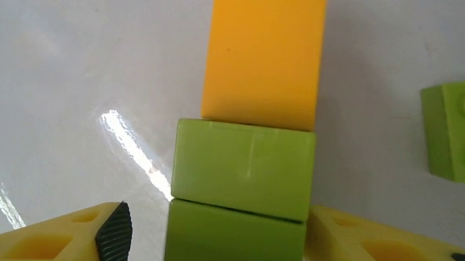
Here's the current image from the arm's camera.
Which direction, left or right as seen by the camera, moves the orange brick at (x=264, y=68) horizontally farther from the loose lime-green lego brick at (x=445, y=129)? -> Left.
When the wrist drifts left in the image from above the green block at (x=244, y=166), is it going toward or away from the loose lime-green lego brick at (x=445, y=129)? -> Away from.
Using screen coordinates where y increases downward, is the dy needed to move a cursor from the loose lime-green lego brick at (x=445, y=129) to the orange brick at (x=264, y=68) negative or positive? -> Negative.
